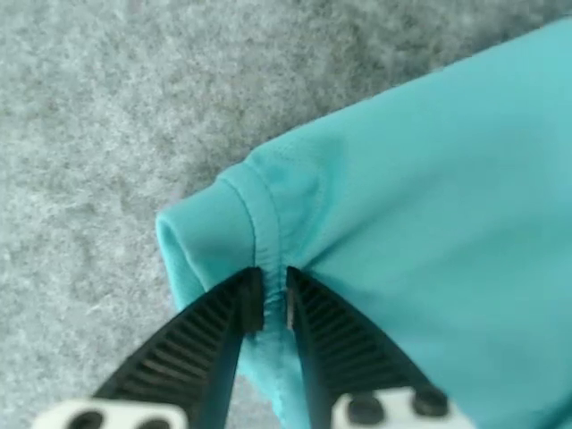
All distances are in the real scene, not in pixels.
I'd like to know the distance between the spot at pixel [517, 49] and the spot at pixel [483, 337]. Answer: 84 mm
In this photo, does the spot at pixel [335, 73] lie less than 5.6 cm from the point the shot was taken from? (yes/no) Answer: no
